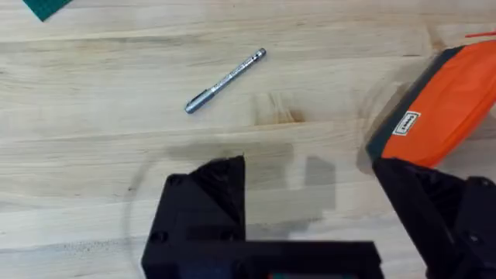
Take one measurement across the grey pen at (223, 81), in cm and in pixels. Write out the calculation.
Actual span ≈ 14.3 cm
Endpoints: (185, 111), (265, 49)
Span in pixels = sqrt((265 - 185)^2 + (111 - 49)^2) = 101 px
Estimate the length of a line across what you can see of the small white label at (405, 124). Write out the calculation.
Actual span ≈ 3.9 cm
Endpoints: (398, 135), (414, 112)
Span in pixels = sqrt((414 - 398)^2 + (135 - 112)^2) = 28 px
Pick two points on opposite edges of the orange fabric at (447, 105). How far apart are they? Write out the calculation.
Actual span ≈ 7.9 cm
Endpoints: (425, 88), (475, 127)
Span in pixels = sqrt((475 - 425)^2 + (127 - 88)^2) = 63 px
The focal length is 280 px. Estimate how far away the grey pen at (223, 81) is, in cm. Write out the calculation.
Depth = focal length * actual span / span in pixels = 280 * 14.3 / 101 = 39.6 cm
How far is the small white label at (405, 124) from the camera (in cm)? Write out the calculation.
Depth = focal length * actual span / span in pixels = 280 * 3.9 / 28 = 39.0 cm
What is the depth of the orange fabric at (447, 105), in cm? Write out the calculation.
Depth = focal length * actual span / span in pixels = 280 * 7.9 / 63 = 35.1 cm
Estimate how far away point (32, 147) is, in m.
0.378
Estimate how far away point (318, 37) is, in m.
0.420
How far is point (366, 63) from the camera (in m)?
0.423
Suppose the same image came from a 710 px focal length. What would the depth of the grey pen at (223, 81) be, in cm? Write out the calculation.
Depth = focal length * actual span / span in pixels = 710 * 14.3 / 101 = 100.5 cm
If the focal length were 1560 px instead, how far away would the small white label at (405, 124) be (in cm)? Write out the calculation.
Depth = focal length * actual span / span in pixels = 1560 * 3.9 / 28 = 217.3 cm
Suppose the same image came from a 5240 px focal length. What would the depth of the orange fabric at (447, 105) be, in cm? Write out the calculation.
Depth = focal length * actual span / span in pixels = 5240 * 7.9 / 63 = 657.1 cm
